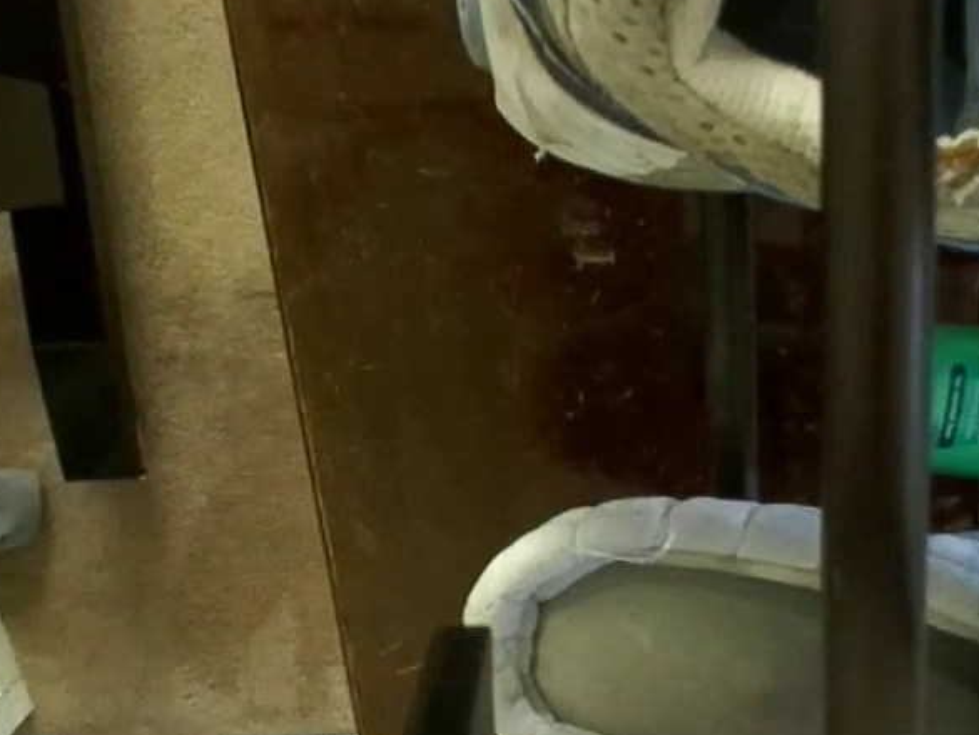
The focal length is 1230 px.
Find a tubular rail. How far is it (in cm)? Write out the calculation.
Position in the image: (879, 324)
Edges: (824, 415), (924, 415)
Apparent span = 924 - 824 = 100 px
True span ~ 1.3 cm
Distance from the camera = focal length * true span / apparent span = 1230 * 1.3 / 100 = 16.0 cm
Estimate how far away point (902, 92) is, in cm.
14.5
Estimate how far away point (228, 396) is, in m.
1.276
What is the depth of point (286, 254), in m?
0.461
